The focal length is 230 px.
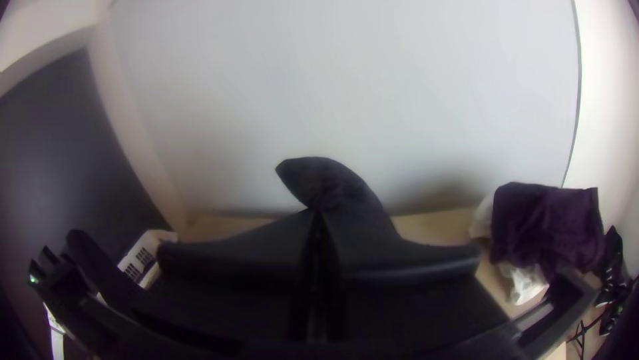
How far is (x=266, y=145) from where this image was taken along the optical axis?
2.536 ft

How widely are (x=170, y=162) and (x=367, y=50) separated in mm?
1102

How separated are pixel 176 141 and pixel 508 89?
1.29 m

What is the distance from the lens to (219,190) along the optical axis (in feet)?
3.26

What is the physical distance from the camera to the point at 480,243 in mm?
416

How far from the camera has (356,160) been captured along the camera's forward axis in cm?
70.1

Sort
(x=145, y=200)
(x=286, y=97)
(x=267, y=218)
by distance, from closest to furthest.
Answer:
(x=286, y=97) → (x=267, y=218) → (x=145, y=200)

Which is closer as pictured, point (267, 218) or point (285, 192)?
point (285, 192)

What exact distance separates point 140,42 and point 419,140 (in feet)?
3.98

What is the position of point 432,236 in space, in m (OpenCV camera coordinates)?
(0.285, 0.211, 0.502)

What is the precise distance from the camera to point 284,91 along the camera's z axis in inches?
25.67

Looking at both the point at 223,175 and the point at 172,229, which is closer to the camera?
the point at 223,175

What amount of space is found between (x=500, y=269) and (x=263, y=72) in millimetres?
806

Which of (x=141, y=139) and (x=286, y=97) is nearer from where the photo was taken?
(x=286, y=97)

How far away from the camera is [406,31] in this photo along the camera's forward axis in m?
0.47

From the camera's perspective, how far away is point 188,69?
0.71 meters

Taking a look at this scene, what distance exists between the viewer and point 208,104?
76.1 centimetres

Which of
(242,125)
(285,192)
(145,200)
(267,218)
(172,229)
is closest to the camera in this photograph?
(242,125)

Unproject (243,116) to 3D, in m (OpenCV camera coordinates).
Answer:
(-0.261, -0.124, 0.740)

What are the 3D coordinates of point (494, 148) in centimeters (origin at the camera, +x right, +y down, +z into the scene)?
(52.3, -1.4, 54.1)

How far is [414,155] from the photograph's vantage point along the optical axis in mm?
636

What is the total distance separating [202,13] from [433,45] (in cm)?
70.8

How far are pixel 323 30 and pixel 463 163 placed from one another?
1.826 feet
